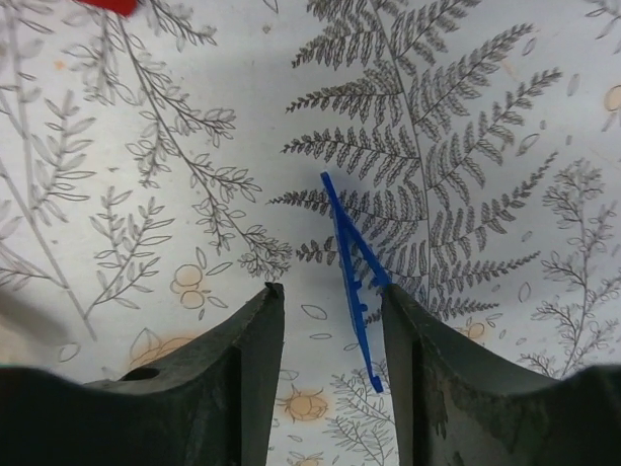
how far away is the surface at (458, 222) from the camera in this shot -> approx. 16.1 centimeters
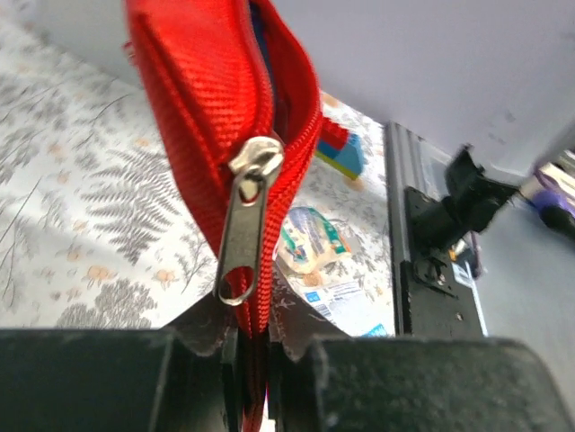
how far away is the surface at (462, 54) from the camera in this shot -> approx. 72.7 centimeters
